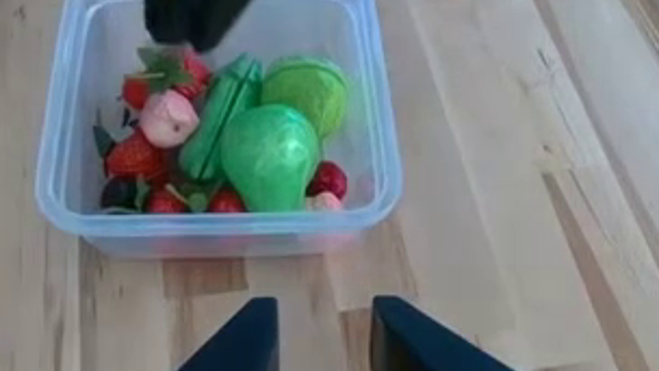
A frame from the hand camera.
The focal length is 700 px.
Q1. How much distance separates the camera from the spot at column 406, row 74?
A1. approx. 0.455 m

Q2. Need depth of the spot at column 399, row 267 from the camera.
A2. approx. 0.381 m

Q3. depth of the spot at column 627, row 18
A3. approx. 0.499 m

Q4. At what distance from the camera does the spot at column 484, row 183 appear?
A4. approx. 0.416 m

